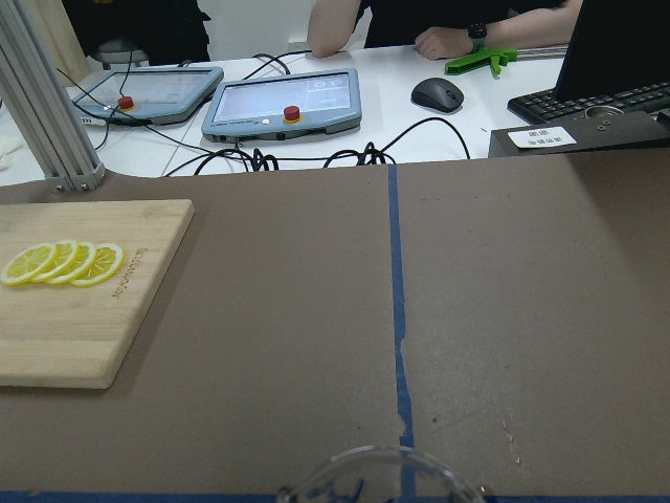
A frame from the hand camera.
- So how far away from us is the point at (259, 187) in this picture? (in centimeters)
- Somewhere near 59.2 cm.
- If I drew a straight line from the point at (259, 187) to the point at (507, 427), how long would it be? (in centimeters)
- About 38.7 cm, straight-line.
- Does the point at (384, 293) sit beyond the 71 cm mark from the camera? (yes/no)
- No
